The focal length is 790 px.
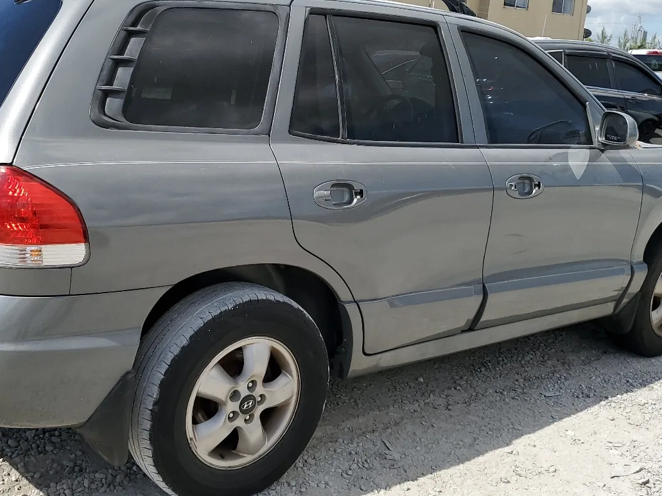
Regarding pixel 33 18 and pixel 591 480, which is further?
pixel 591 480

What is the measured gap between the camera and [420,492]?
3065 mm

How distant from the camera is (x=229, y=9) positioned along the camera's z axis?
277 centimetres

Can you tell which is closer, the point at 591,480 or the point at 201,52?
the point at 201,52

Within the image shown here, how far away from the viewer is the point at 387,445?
3.40m

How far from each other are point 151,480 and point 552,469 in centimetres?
162

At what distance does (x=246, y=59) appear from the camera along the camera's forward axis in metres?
2.78

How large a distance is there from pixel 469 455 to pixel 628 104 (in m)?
7.96

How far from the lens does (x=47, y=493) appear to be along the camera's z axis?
2.83 meters

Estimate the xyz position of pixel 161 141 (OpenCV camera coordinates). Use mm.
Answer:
(-555, -349, 2544)

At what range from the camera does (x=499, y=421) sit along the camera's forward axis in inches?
147

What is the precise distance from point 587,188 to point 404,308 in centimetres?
124

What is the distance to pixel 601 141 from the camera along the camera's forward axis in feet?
13.0

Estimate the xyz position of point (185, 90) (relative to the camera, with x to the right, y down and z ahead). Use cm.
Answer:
(-49, -53, 263)

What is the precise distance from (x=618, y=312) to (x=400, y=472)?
5.95ft

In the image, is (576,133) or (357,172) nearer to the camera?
(357,172)

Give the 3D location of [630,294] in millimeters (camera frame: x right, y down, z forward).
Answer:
(1584, 247, 4290)

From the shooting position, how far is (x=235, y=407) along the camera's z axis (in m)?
2.73

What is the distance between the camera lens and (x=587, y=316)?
163 inches

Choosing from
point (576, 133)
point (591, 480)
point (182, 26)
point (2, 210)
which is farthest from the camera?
point (576, 133)

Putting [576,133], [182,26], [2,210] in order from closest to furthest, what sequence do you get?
[2,210] → [182,26] → [576,133]

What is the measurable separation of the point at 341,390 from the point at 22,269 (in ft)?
6.53

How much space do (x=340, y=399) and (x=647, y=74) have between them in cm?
844
